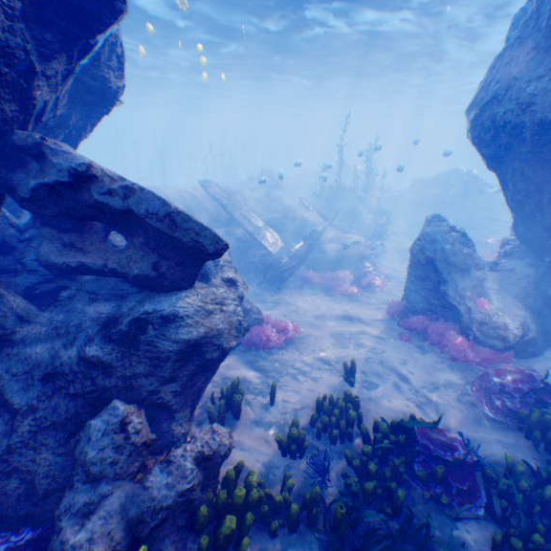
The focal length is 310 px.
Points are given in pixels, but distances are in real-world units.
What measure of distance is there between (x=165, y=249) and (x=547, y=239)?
1131 centimetres

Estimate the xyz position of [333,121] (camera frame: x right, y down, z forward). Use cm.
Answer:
(1296, -3418, 6649)

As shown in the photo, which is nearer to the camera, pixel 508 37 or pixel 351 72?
pixel 508 37

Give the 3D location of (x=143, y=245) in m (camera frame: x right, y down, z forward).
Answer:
(-2.25, -0.52, 5.29)

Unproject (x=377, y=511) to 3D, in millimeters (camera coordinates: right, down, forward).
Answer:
(1612, 3699, 4881)

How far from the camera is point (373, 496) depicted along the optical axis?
17.6ft

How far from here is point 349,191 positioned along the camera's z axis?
27825mm

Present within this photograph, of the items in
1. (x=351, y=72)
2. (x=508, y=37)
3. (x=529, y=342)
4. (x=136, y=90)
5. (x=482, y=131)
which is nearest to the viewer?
(x=529, y=342)

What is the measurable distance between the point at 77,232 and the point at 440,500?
7.59 meters

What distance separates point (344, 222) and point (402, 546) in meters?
23.0

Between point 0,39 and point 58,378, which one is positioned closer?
point 0,39

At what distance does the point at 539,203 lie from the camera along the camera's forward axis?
879 cm

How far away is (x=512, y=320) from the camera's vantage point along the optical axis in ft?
27.4

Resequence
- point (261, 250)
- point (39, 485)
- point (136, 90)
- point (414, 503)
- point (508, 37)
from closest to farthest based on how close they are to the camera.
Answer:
1. point (39, 485)
2. point (414, 503)
3. point (508, 37)
4. point (261, 250)
5. point (136, 90)

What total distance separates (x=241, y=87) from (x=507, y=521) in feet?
133

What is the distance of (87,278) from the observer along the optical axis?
5.93m

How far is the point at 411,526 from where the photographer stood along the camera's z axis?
494cm

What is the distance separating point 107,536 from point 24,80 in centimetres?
589

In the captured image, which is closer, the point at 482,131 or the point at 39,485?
the point at 39,485

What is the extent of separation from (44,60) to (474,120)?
1114 cm

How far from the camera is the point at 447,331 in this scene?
9.13 meters

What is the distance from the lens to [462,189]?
92.2 ft

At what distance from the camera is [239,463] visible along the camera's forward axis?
4947mm
